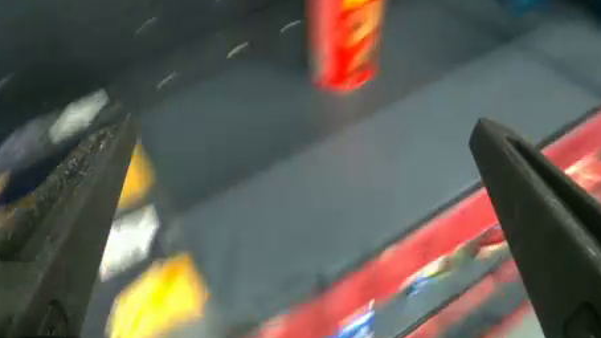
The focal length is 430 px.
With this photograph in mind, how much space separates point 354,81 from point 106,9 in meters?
0.270

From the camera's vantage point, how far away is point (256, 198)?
0.400 m

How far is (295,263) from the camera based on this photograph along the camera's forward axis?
0.361m

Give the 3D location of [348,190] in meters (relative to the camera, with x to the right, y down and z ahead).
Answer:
(0.044, 0.019, 0.405)

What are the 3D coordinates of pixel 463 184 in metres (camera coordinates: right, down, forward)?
(0.150, 0.014, 0.410)

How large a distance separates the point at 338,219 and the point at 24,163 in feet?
1.047

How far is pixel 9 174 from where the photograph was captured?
41.3 cm

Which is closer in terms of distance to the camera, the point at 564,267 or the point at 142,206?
the point at 564,267

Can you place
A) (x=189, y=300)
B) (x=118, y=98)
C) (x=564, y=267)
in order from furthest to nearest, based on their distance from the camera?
1. (x=118, y=98)
2. (x=189, y=300)
3. (x=564, y=267)

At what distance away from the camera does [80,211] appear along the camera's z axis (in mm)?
86

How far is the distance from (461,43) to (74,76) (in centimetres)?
44.7

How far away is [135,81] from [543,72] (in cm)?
46.5

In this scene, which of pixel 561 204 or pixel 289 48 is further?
pixel 289 48

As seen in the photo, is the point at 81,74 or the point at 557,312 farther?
the point at 81,74

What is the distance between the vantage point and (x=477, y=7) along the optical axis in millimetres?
565

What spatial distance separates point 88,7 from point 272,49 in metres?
0.208

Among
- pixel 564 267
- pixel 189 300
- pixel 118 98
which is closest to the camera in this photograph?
pixel 564 267

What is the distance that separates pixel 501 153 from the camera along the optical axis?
11.1 cm

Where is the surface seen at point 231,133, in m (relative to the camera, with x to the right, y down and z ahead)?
(-0.073, -0.038, 0.448)

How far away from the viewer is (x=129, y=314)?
33.1cm

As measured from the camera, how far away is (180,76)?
493mm

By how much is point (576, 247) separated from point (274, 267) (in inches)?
11.47

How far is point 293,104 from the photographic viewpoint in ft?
1.547
